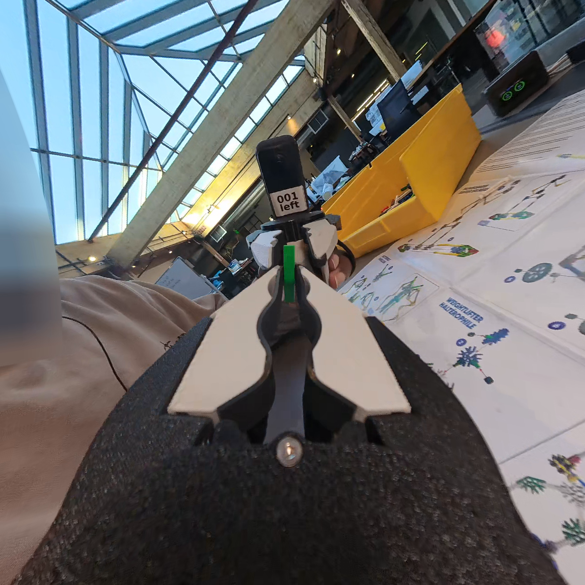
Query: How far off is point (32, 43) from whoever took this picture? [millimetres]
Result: Around 3367 mm.
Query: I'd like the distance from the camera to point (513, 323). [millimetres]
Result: Around 155 mm.
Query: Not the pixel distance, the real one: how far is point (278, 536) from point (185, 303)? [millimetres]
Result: Around 446 mm.
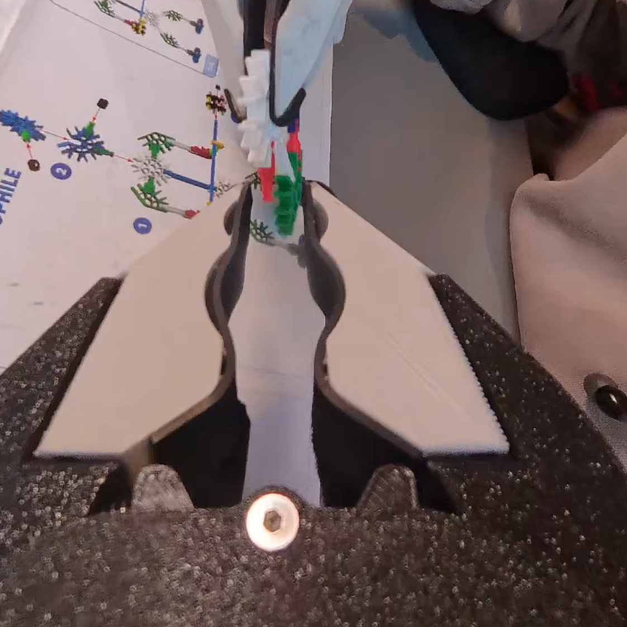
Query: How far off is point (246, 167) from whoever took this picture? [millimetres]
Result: Around 194 mm.
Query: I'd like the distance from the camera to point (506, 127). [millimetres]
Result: Around 335 mm.
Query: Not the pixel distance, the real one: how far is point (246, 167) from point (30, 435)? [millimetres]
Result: Around 153 mm.
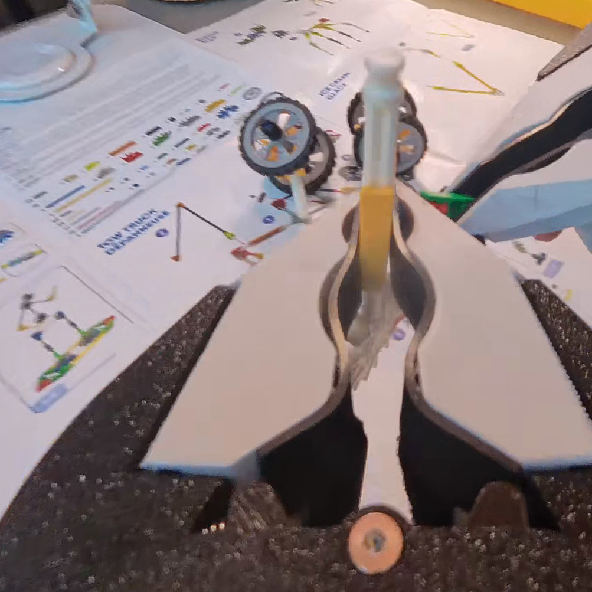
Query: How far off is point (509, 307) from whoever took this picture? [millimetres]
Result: Around 85 mm.
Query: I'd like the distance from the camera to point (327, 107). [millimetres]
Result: Around 338 mm.
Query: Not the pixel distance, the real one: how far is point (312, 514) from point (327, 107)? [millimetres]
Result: Around 267 mm.
